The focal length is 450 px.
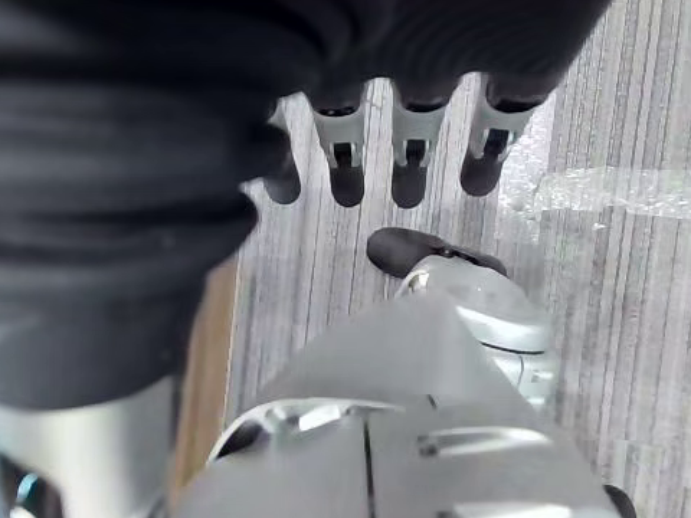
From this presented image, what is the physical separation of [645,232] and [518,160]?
164 mm

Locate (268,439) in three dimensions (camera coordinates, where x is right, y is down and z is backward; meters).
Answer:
(-0.017, 0.040, -0.102)

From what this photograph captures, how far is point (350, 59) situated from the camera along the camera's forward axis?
82 mm

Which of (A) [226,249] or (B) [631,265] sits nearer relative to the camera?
(A) [226,249]

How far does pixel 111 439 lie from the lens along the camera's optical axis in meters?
0.065

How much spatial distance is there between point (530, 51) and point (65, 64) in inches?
3.12

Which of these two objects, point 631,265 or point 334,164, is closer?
point 334,164

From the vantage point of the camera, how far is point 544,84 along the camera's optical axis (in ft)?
0.353

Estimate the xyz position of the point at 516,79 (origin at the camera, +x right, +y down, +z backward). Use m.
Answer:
(0.037, -0.039, -0.101)

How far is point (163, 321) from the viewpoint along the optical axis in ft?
0.209

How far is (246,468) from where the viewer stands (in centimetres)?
9.4

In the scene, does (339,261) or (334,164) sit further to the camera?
(339,261)

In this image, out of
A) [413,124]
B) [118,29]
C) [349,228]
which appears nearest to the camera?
[118,29]

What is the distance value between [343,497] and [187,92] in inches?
2.72

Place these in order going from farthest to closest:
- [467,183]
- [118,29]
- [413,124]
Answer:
1. [467,183]
2. [413,124]
3. [118,29]

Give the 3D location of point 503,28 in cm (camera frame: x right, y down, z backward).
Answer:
(2.8, -4.1, -8.1)

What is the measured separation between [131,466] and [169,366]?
0.016 m

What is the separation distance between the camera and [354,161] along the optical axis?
165 millimetres

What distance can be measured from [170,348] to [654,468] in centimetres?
66.5

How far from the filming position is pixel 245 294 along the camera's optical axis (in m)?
0.651

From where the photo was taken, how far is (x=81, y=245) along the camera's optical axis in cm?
5.4

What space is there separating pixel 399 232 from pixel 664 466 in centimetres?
41.6

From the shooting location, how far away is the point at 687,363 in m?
0.533
